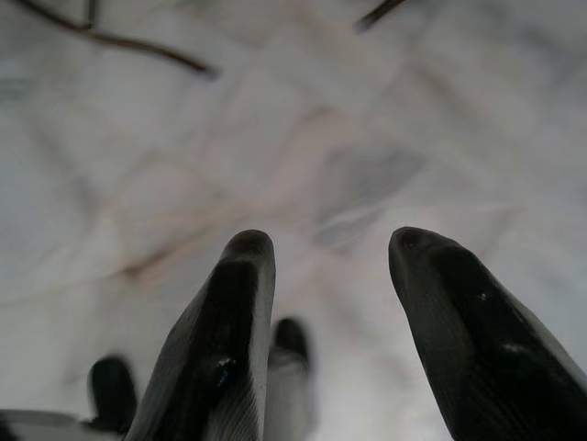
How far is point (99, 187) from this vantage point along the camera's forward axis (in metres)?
0.801

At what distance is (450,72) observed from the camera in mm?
813

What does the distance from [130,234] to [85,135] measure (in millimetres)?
258

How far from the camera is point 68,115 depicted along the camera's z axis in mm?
841

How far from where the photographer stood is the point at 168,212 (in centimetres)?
77.8

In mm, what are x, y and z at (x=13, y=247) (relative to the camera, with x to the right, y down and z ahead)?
(-603, 62, 796)

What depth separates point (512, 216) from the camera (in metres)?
0.772

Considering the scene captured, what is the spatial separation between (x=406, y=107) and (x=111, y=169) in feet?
2.154

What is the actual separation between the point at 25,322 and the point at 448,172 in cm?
92.9

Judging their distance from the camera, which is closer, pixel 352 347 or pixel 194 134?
pixel 352 347

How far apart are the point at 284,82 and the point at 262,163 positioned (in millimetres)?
193

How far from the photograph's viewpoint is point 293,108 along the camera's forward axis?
814 millimetres

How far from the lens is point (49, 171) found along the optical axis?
32.26 inches

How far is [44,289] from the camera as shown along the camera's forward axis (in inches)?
30.30

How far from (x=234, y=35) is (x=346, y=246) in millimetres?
551

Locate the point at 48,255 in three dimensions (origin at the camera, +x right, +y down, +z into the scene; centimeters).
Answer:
(-52.0, 7.8, 78.5)

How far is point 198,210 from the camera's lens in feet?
2.542

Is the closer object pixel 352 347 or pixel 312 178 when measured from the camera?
pixel 352 347

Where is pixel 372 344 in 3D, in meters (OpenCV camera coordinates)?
(0.138, 0.218, 0.648)

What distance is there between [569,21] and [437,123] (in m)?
0.374

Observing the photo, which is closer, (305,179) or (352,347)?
(352,347)
